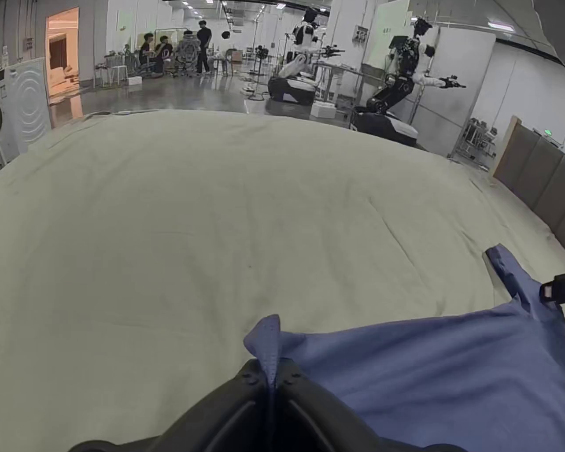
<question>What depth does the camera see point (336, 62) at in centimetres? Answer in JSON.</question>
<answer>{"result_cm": 311.4}</answer>
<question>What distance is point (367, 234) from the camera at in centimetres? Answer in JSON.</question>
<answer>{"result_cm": 33.2}</answer>
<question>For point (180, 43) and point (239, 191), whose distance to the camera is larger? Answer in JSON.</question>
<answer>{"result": "point (180, 43)"}</answer>
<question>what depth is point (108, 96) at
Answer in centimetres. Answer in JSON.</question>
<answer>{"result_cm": 342.0}</answer>
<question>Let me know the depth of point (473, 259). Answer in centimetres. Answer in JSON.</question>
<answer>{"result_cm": 34.6}</answer>
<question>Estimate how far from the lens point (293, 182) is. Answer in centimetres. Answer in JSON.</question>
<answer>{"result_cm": 41.5}</answer>
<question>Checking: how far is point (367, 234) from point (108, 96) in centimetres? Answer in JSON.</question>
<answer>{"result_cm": 504.3}</answer>
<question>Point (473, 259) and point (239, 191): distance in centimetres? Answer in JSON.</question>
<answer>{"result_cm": 40.2}</answer>
